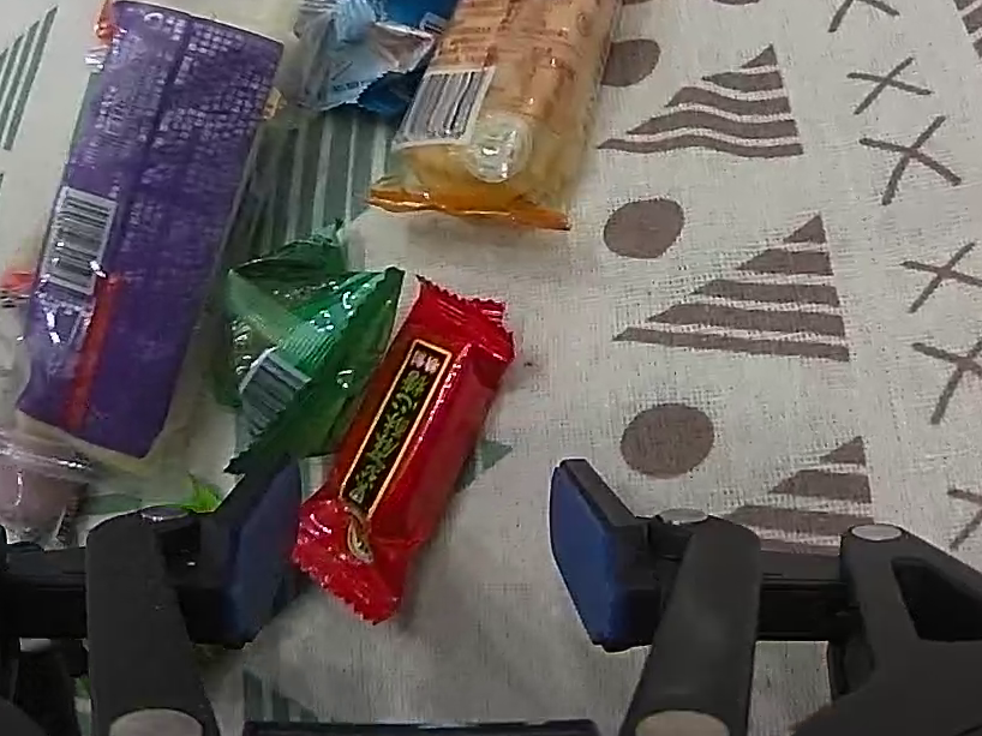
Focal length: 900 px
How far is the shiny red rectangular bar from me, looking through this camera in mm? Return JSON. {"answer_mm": 174}
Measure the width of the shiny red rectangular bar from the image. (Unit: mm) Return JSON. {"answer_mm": 25}
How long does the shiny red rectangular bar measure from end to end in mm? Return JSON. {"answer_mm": 67}
